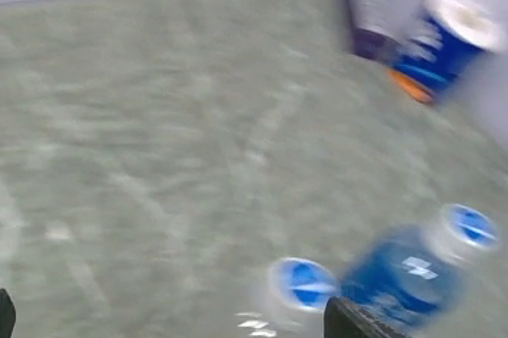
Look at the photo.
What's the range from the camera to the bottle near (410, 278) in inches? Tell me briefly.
The depth of the bottle near (410, 278) is 13.8 in.
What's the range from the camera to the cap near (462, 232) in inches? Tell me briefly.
The depth of the cap near (462, 232) is 12.9 in.
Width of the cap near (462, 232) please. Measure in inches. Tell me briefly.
The real width of the cap near (462, 232) is roughly 1.4 in.
